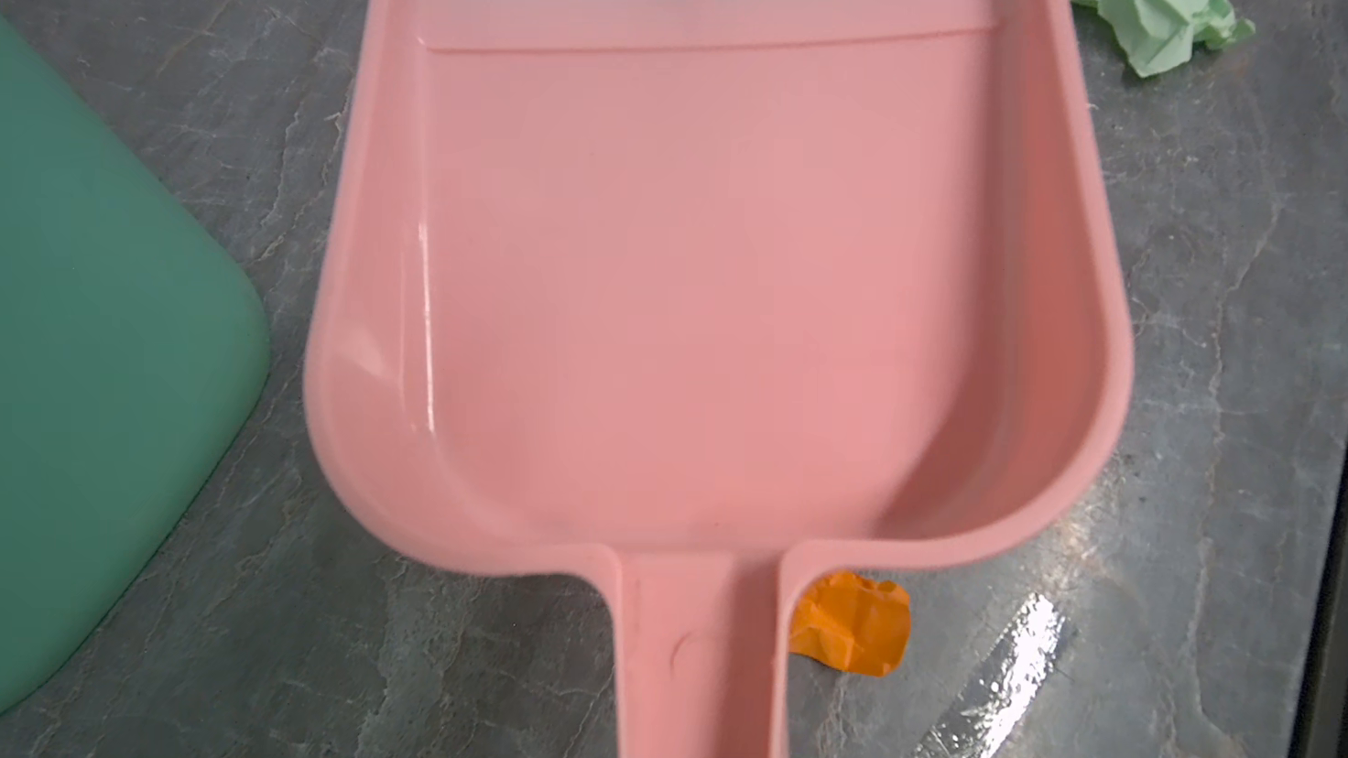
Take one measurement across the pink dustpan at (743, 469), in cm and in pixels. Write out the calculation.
Physical size: about 12.1 cm
Endpoints: (335, 488), (1108, 453)
Size in pixels = sqrt((1108 - 335)^2 + (488 - 453)^2) = 774 px
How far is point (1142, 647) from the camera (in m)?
0.209
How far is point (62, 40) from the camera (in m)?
0.299
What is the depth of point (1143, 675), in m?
0.206
